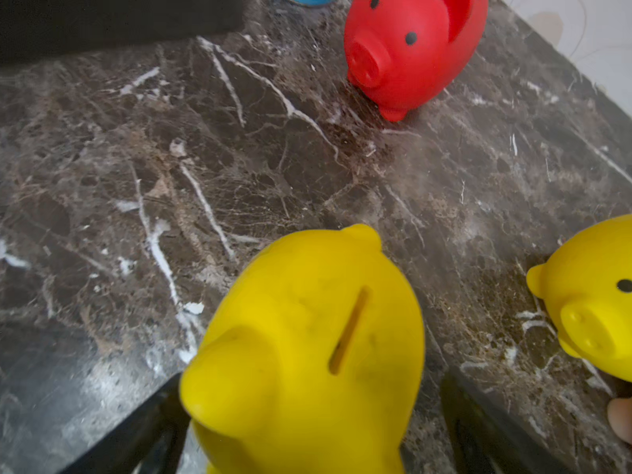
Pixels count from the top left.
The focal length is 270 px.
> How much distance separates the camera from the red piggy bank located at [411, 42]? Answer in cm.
18.6 cm
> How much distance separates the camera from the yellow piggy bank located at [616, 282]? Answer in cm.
16.0 cm
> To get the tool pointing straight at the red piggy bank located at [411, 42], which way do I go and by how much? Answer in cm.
right: 6.5 cm; up: 11.8 cm
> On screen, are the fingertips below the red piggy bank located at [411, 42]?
yes
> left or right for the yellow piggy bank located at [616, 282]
right
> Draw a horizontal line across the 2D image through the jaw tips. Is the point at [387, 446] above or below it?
below
